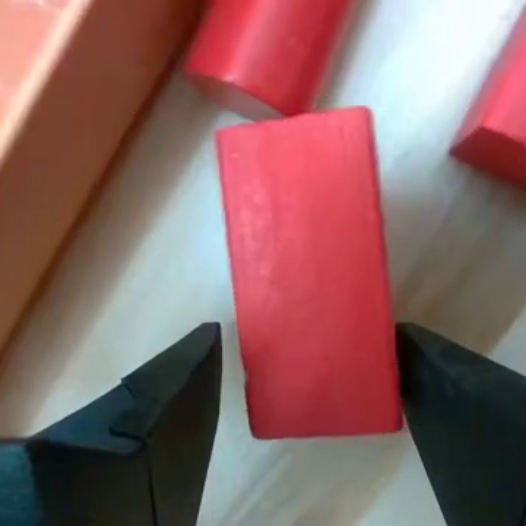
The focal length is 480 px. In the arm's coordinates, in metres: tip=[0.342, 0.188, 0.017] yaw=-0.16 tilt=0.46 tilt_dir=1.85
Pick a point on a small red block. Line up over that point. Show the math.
Small red block: pixel (265, 43)
Going straight down, the gripper lands at: (307, 349)
Gap right in the image ≈ -0.005 m
Gap up in the image ≈ 0.061 m
Image right, in the arm's axes = (cos(yaw), sin(yaw)) = (cos(-0.16), sin(-0.16)) = (0.987, -0.159)
Image up, in the arm's axes = (-sin(yaw), cos(yaw)) = (0.159, 0.987)
Move = gap right × image right + gap up × image up = -0.005 × (0.987, -0.159) + 0.061 × (0.159, 0.987) = (0.005, 0.061) m
New position = tip + move = (0.342, 0.188) + (0.005, 0.061) = (0.347, 0.249) m
Distance to move = √(0.005² + 0.061²) = 0.061 m
Lined up before the move (within 0.02 m)? 0.061 ≥ 0.02, so no
